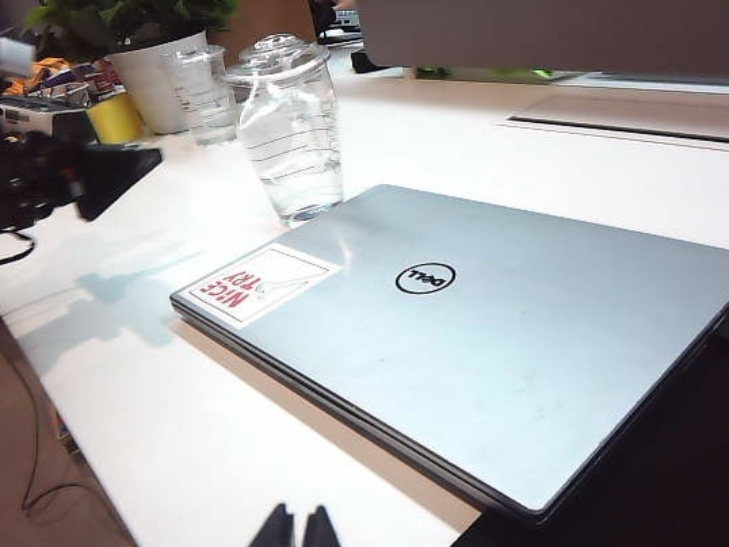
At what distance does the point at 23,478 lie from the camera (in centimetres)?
143.6

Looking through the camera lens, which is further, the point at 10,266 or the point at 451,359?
the point at 10,266

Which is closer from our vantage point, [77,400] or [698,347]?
[698,347]

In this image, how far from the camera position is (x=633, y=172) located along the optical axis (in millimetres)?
543

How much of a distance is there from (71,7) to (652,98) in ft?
2.730

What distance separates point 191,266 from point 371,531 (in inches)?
13.71

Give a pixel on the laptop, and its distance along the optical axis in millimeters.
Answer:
(502, 333), 342 millimeters

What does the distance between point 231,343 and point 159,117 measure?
2.362 feet

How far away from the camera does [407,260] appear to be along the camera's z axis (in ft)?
1.439

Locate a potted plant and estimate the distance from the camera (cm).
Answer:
(155, 68), 96.1 cm

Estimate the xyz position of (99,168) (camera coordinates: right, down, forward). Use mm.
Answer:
(-198, -78, 463)

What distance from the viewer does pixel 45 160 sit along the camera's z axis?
0.422 m

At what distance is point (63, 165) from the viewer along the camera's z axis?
43.1 cm

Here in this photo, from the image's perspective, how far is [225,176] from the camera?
2.525ft

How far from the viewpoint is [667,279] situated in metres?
0.356

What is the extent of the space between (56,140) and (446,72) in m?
0.691

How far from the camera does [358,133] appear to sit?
32.42 inches

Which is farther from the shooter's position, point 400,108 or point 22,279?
point 400,108

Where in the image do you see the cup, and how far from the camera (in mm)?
[287,129], 522 mm

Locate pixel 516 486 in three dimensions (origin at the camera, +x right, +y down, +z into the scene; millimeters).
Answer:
(62, 87, 251)
